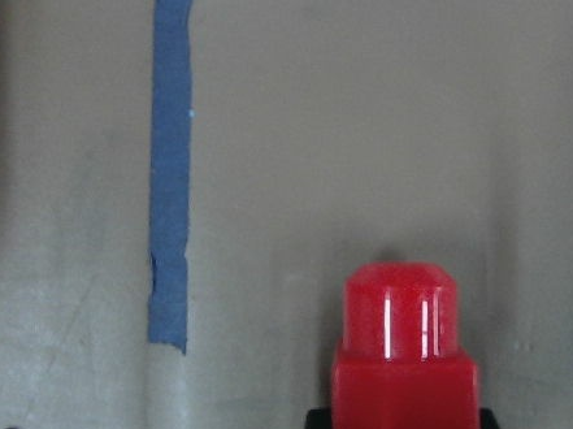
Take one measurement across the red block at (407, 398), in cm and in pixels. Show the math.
Actual span ≈ 3.1 cm
Endpoints: (331, 398), (477, 398)
Span in the image = 477 - 331 = 146 px
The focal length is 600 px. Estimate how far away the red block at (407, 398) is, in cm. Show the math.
Distance = focal length * actual span / span in the image = 600 * 3.1 / 146 = 12.7 cm
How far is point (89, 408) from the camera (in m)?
0.159
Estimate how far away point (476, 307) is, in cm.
16.2
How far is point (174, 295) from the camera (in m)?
0.159
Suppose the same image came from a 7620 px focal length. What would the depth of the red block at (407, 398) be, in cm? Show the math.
Distance = focal length * actual span / span in the image = 7620 * 3.1 / 146 = 161.8 cm
